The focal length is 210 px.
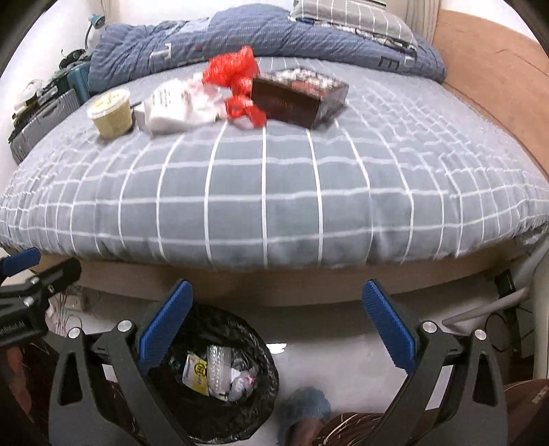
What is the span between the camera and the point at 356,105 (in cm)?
31.6

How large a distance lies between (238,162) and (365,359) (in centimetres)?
62.3

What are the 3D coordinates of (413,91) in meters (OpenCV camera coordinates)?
(0.447, -0.440, 0.498)

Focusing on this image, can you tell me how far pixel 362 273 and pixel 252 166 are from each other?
0.209 m

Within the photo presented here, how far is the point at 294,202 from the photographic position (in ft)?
0.591

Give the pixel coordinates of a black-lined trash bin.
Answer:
[264, 394]

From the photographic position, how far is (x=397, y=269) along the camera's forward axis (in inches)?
11.15

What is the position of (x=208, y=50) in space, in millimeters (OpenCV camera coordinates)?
(-321, -783, 681)

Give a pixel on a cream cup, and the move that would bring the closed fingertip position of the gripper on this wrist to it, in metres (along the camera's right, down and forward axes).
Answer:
(112, 116), offset (-0.270, -0.208, 0.097)

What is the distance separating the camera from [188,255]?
18.0 centimetres

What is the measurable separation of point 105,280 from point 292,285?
0.354 metres

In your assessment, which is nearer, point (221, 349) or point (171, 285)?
point (171, 285)

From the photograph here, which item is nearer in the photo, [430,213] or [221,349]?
[430,213]

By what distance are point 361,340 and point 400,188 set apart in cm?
53.3

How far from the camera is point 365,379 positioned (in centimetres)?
45.5

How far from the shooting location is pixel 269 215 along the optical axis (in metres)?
0.178

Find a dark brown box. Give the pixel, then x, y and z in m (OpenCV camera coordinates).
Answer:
(295,97), at (0.018, -0.140, 0.206)

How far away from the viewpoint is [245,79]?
9.72 inches

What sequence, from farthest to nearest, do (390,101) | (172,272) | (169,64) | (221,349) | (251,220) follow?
1. (169,64)
2. (221,349)
3. (390,101)
4. (172,272)
5. (251,220)

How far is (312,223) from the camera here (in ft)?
0.587

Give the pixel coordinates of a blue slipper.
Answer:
(305, 411)

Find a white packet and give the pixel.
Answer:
(172,106)

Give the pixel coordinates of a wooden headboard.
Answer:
[497, 75]
